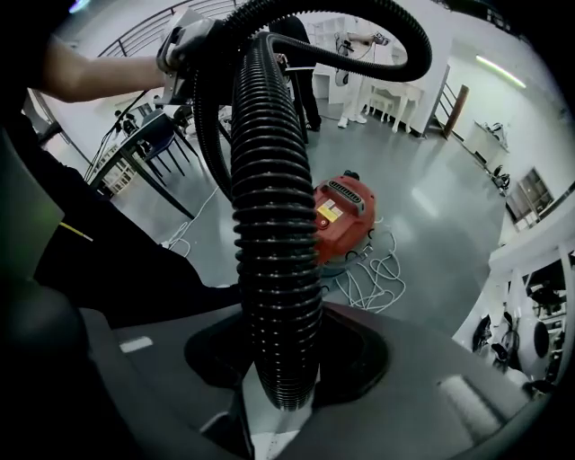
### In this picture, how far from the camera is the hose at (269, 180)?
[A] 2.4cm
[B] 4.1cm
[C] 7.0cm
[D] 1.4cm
[C] 7.0cm

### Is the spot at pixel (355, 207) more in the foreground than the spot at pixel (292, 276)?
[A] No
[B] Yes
[A] No

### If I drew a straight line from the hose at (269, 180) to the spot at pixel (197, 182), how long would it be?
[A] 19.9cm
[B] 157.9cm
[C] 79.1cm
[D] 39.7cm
[B] 157.9cm

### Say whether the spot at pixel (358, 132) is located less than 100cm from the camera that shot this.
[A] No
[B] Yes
[A] No

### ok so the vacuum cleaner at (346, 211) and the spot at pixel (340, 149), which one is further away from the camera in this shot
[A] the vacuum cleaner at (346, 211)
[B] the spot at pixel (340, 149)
[B] the spot at pixel (340, 149)

